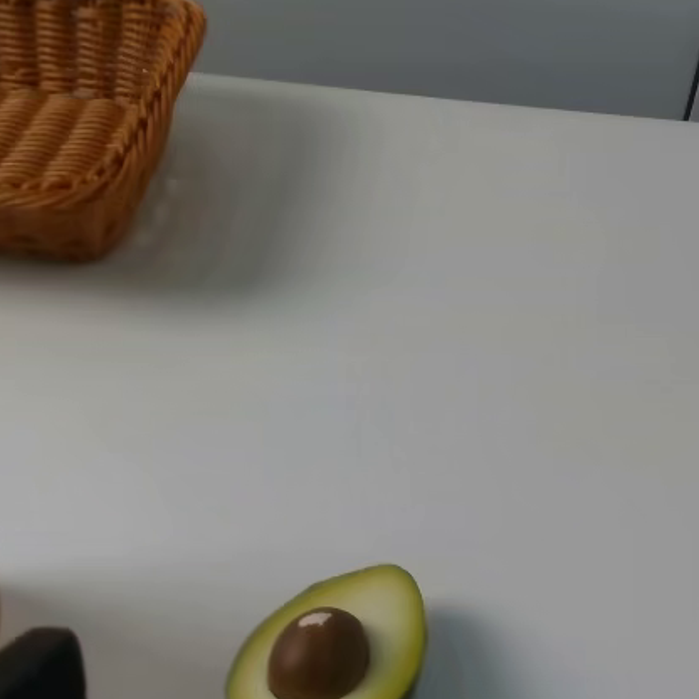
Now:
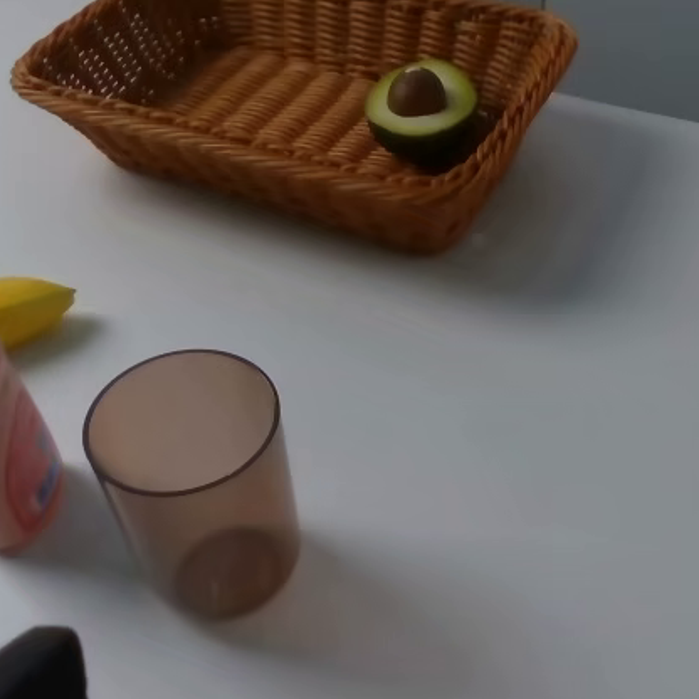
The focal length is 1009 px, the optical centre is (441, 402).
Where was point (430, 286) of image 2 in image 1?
[100, 293]
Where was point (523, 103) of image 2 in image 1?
[159, 87]
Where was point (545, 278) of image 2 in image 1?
[221, 265]
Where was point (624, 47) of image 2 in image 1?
[261, 20]
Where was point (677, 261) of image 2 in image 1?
[350, 228]
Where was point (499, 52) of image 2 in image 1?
[127, 37]
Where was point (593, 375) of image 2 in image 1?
[288, 355]
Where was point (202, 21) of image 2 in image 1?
out of view
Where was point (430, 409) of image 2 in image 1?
[124, 422]
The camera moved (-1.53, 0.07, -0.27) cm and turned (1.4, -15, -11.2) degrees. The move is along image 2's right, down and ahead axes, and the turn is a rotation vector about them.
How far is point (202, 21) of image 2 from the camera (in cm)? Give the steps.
In image 1: out of view, so can't triangulate
Estimated depth ≈ 69.1 cm
